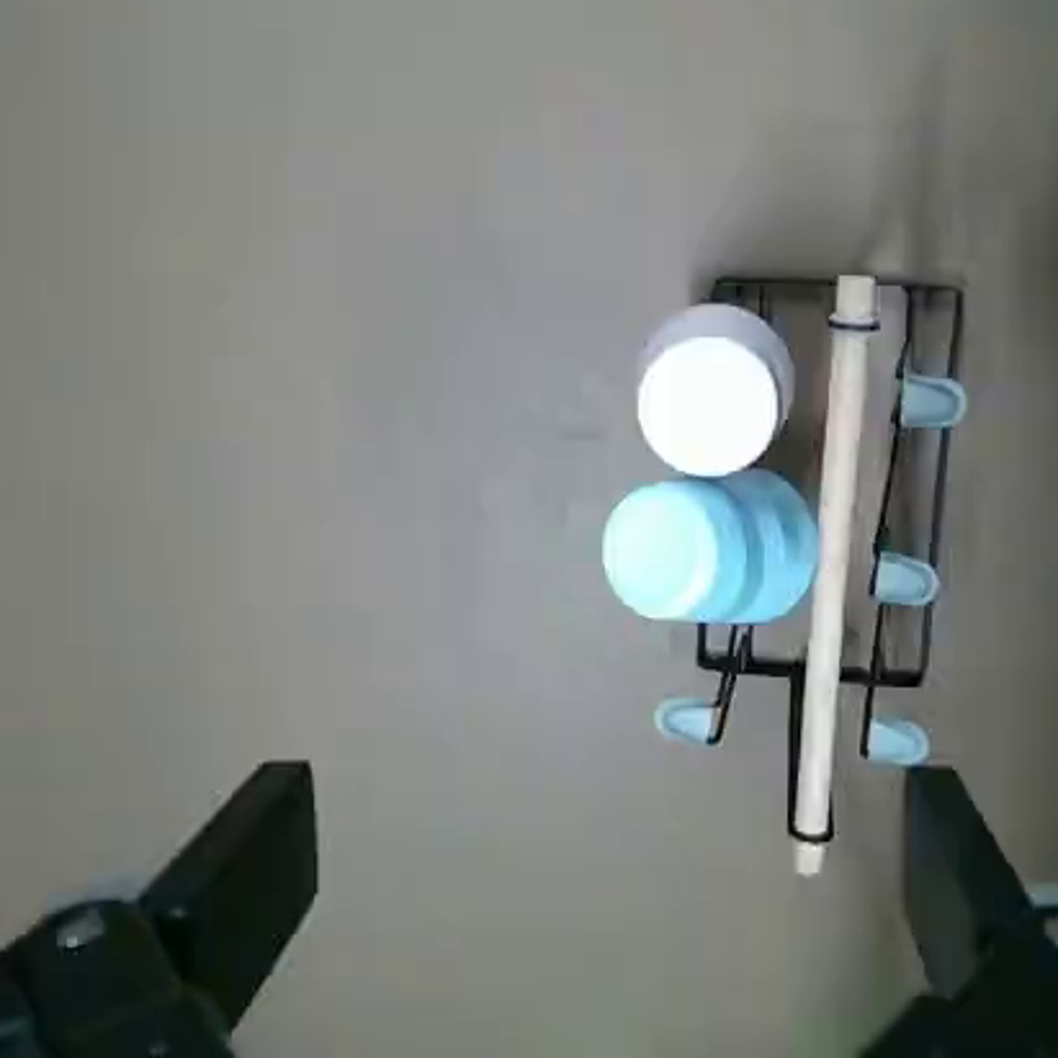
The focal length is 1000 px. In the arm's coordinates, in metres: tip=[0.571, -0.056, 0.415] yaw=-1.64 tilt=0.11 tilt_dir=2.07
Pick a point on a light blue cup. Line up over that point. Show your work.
Light blue cup: at (696, 549)
Where the gripper would land: (718, 465)
Offset right in the image ≈ -0.009 m
Offset up in the image ≈ -0.035 m
Image right, in the arm's axes = (cos(yaw), sin(yaw)) = (cos(-1.64), sin(-1.64)) = (-0.069, -0.998)
Image up, in the arm's axes = (-sin(yaw), cos(yaw)) = (0.998, -0.069)
Move = offset right × image right + offset up × image up = -0.009 × (-0.069, -0.998) + (-0.035) × (0.998, -0.069) = (-0.034, 0.011) m
New position = tip + move = (0.571, -0.056) + (-0.034, 0.011) = (0.537, -0.045) m
Distance to move = √((-0.034)² + 0.011²) = 0.036 m
Already lined up (within 0.02 m)? 0.036 ≥ 0.02, so no
